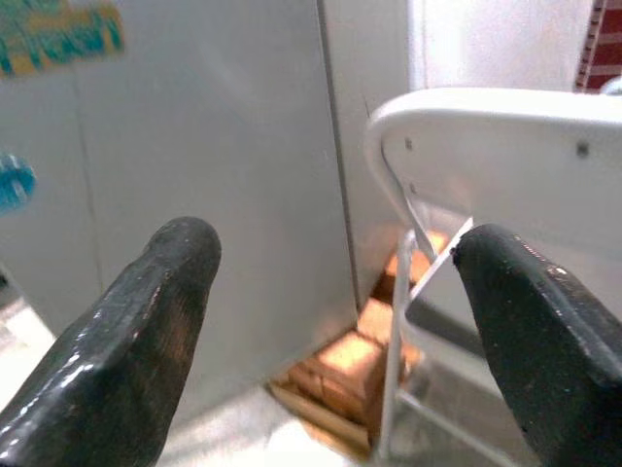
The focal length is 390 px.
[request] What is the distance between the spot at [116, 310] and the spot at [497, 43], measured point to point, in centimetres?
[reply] The distance is about 84.3 centimetres.
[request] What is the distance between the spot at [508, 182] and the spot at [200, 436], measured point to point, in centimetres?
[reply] The distance is about 86.1 centimetres.
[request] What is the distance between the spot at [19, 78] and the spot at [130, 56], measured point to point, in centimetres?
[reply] The distance is about 9.9 centimetres.
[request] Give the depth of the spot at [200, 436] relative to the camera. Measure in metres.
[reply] The camera is 0.872 metres from the spot at [200, 436].
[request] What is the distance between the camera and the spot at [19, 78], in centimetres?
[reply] Somewhere near 35.5 centimetres.
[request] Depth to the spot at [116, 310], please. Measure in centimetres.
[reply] The depth is 6.2 centimetres.
